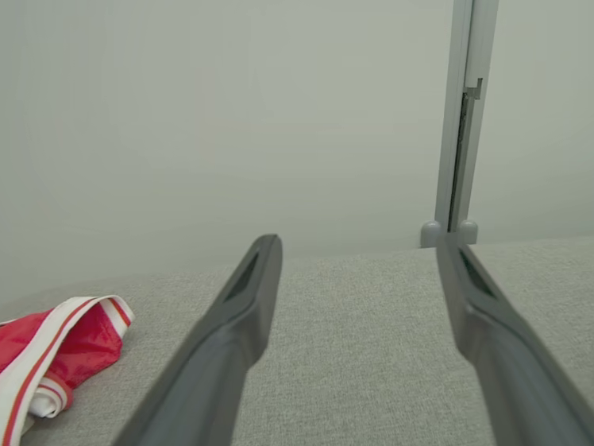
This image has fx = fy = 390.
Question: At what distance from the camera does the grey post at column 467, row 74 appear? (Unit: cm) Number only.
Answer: 61.0

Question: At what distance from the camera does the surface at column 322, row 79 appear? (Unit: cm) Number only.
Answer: 61.8

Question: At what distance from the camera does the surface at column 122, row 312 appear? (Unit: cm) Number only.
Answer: 30.9

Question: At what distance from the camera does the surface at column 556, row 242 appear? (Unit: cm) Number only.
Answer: 40.2

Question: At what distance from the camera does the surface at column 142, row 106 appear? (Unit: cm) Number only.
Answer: 64.6

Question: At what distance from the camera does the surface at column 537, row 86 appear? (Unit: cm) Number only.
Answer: 60.0

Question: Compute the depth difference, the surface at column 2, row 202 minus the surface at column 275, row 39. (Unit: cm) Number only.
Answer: 12.7

